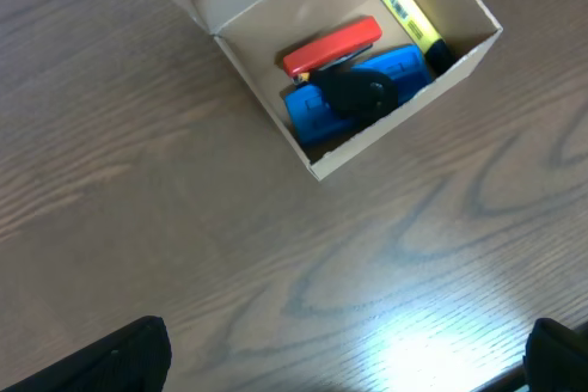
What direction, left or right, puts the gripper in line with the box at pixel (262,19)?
Left
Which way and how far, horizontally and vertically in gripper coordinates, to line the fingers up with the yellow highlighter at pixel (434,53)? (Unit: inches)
3.6 inches to the right / 1.4 inches up
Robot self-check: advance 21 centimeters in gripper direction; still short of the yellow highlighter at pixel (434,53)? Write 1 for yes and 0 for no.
1
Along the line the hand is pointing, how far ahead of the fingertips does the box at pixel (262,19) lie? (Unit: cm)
30.7 centimeters
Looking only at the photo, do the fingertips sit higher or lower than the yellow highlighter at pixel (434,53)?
Lower
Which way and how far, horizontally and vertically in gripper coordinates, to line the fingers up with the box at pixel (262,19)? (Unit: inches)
2.8 inches to the left / 2.6 inches up
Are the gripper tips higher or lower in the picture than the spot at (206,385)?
Higher
